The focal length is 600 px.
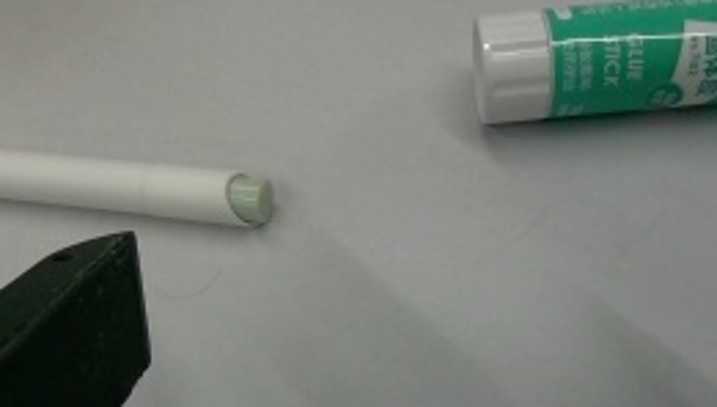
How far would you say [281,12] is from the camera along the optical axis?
17.8 cm

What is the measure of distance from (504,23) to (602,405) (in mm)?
82

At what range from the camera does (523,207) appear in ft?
0.441

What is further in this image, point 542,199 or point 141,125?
point 141,125

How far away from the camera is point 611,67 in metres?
0.126

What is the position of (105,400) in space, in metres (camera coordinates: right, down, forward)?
(-0.033, 0.026, 0.079)

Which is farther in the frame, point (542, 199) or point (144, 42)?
point (144, 42)

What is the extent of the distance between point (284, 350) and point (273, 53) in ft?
0.281

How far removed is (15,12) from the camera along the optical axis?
0.195 meters

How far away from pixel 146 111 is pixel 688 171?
0.138 m

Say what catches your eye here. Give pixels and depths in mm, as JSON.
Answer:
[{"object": "white pen", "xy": [34, 180], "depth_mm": 146}]

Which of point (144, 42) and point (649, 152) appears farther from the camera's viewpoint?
point (144, 42)

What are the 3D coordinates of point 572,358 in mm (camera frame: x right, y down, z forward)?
(42, 31, 116)

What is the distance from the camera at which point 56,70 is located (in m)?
0.179

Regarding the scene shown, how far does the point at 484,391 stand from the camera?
11.5 centimetres

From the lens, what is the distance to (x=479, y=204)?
136 millimetres

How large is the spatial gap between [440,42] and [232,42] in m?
0.060

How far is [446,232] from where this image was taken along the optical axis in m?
0.134
